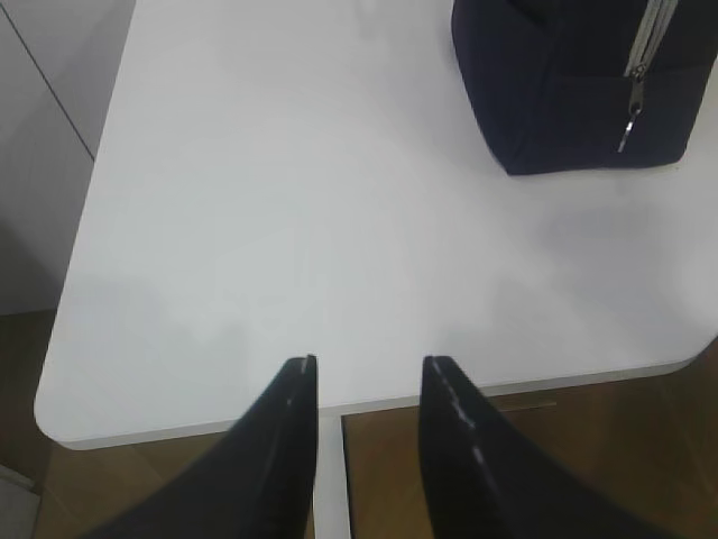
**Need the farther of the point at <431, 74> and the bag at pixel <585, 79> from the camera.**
The point at <431, 74> is more distant.

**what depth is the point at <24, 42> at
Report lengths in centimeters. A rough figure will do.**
About 76 cm.

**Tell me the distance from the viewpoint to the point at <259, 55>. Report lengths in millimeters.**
About 552 mm from the camera.

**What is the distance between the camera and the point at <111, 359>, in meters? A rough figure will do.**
Approximately 0.36 m.

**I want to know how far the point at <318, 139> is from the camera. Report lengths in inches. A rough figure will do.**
The camera is 19 in from the point at <318, 139>.

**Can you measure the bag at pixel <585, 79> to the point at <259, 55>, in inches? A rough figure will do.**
They're about 13 in apart.

